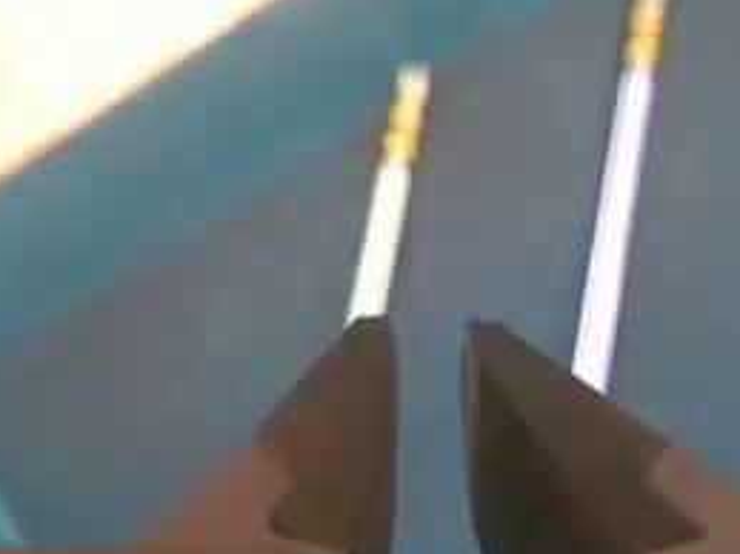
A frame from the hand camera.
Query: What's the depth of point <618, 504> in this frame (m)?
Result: Around 0.068m
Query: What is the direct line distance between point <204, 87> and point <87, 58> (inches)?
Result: Around 2.6in
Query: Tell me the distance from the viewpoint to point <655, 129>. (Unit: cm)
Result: Around 19.8cm
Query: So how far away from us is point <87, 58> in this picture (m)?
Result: Around 0.211m
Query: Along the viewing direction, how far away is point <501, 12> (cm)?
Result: Around 20.2cm
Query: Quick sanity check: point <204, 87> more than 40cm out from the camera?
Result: No
